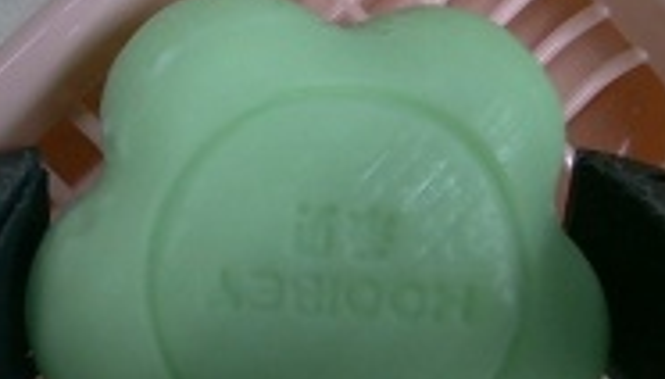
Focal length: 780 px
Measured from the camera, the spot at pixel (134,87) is seven centimetres away.
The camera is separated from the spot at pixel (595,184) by nine centimetres.
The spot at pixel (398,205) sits seven centimetres from the camera.
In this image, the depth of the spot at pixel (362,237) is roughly seven centimetres.
